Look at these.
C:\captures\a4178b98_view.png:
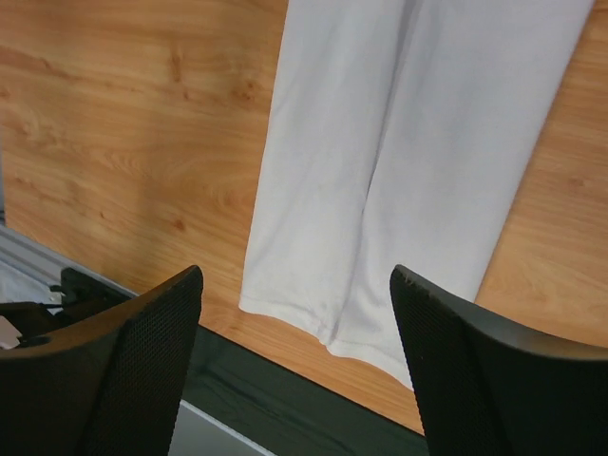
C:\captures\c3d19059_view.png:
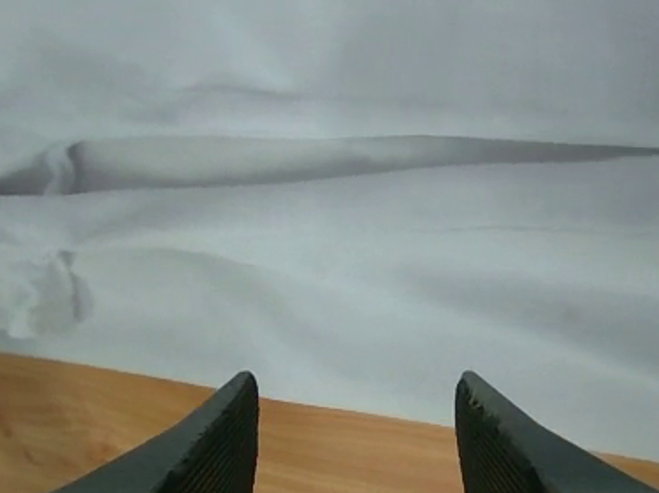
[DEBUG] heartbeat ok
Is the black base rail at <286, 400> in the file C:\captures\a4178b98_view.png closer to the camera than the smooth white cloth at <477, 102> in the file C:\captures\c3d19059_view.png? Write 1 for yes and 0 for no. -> 0
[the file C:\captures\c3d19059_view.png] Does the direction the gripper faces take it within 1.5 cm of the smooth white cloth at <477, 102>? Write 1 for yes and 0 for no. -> 0
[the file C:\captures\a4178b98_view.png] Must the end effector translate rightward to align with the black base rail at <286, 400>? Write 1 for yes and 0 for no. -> 0
